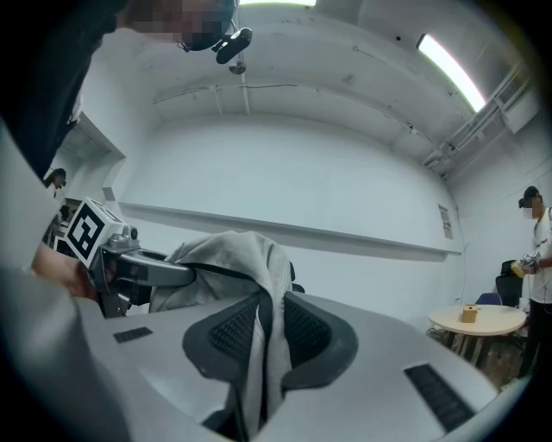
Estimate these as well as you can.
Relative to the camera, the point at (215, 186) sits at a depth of 1.082 metres.
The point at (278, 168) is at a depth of 1.163 metres.
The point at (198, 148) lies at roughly 1.190 metres from the camera.
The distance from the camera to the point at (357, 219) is 1.064 metres.
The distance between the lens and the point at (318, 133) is 1.342 metres.
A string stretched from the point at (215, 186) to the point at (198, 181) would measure 0.187 metres.
